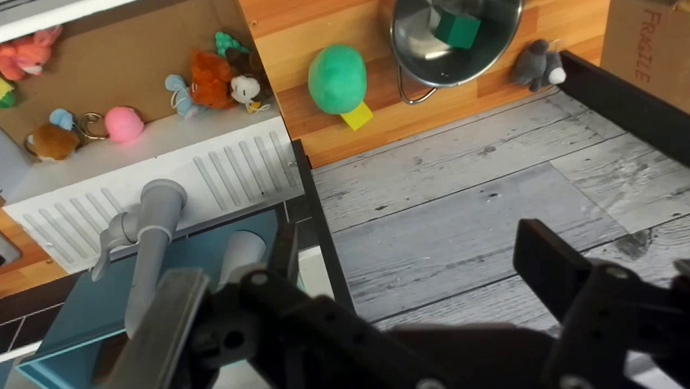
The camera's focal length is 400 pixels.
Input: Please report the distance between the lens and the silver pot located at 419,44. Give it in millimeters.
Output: I'd say 424 mm.
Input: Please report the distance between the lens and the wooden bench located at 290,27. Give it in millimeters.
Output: I'd say 397 mm.
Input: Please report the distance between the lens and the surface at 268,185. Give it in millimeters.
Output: I'd say 504 mm.
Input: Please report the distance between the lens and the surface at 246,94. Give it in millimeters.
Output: I'd say 452 mm.
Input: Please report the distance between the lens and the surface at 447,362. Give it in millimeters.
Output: I'd say 81 mm.
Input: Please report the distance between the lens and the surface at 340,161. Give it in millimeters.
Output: I'd say 492 mm.
